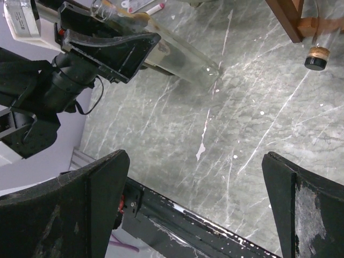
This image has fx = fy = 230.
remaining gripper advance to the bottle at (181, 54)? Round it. 0.29 metres.
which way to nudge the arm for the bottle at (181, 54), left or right Left.
